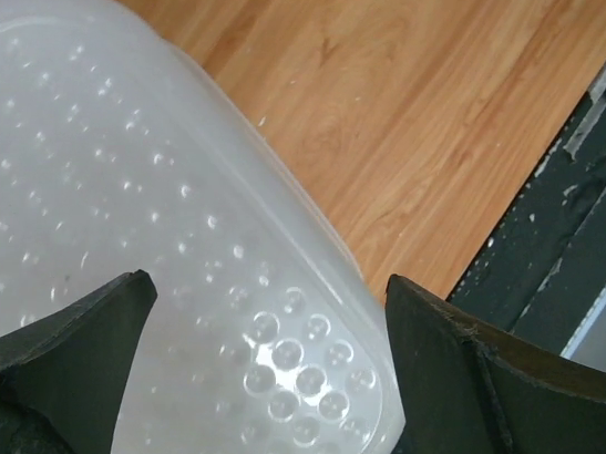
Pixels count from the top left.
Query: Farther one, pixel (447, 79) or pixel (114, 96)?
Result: Pixel (447, 79)
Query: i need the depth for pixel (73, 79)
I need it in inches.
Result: About 7.7 inches
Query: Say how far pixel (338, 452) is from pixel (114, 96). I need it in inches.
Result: About 7.7 inches
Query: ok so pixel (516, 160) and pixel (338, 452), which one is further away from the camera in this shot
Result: Pixel (516, 160)
